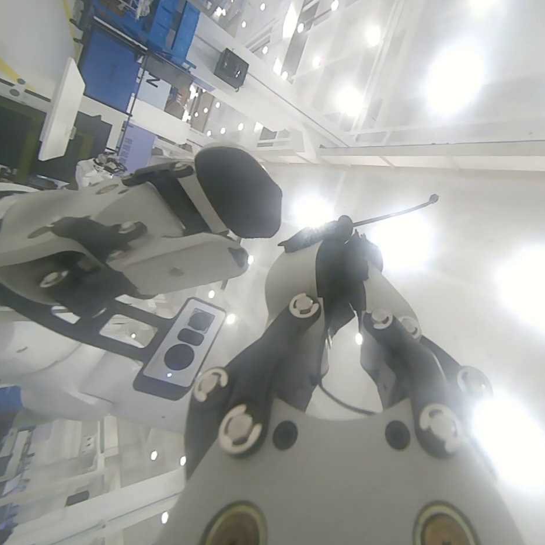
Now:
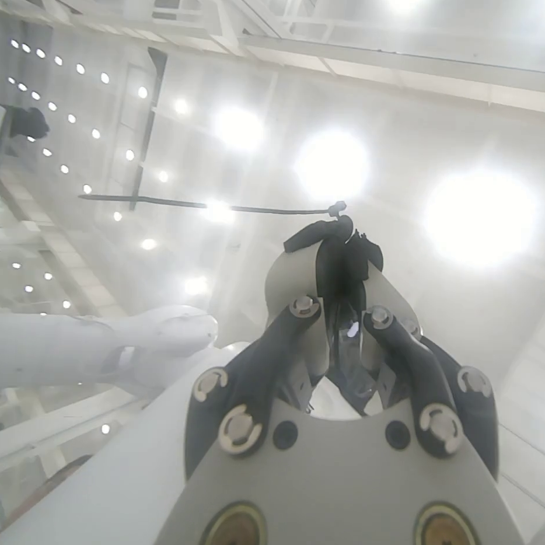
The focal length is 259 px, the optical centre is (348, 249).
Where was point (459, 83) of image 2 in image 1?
[517, 159]
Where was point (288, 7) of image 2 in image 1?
[354, 124]
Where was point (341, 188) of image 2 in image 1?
[403, 263]
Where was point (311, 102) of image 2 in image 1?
[374, 191]
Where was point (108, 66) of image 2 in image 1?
hidden
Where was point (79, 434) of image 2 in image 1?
[144, 517]
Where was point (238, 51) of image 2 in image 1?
[315, 160]
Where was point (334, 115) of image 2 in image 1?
[394, 199]
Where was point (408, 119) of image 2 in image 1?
[468, 196]
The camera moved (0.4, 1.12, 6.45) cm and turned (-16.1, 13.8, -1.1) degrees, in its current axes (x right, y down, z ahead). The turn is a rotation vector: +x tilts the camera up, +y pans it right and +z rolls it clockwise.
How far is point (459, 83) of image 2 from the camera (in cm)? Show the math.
Same point in image 1: (517, 159)
Lens distortion: small
Without the rotation = (517, 159) rotated by (16.1, -13.8, 1.1) degrees = (457, 87)
Parallax in y = 87 - 83 = 4 px, too small to triangulate
Estimated depth ≈ 387.4 cm
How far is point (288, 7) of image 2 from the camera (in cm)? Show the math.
Same point in image 1: (354, 124)
Lens distortion: small
Without the rotation = (354, 124) rotated by (16.1, -13.8, 1.1) degrees = (289, 11)
Parallax in y = 11 - 7 = 4 px, too small to triangulate
Estimated depth ≈ 437.9 cm
